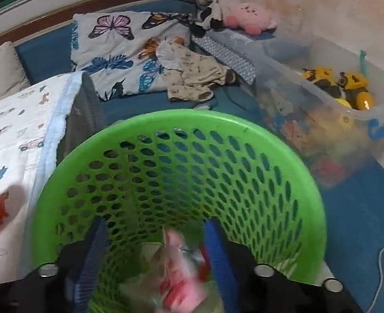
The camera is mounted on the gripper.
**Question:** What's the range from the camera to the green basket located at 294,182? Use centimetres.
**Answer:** That's 23.7 cm.

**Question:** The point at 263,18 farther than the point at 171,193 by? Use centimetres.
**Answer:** About 51.8 cm.

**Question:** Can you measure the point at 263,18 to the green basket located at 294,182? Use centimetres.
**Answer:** Estimated: 91.0 cm.

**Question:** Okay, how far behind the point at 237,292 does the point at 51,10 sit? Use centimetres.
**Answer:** The gap is 132.8 cm.

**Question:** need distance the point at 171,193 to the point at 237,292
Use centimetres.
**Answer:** About 31.0 cm.

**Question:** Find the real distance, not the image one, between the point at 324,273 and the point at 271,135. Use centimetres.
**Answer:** Somewhere around 34.2 cm.

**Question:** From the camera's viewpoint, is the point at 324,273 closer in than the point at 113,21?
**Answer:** yes

